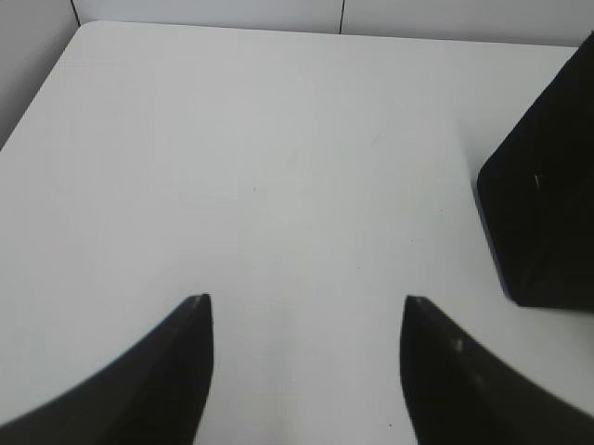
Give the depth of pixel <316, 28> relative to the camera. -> 734 mm or so.
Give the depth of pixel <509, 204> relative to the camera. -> 438 mm or so.
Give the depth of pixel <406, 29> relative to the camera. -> 732 mm or so.
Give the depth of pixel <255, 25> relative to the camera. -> 730 mm or so.
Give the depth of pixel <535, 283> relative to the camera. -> 403 mm or so.
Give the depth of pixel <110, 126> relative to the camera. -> 556 mm or so.
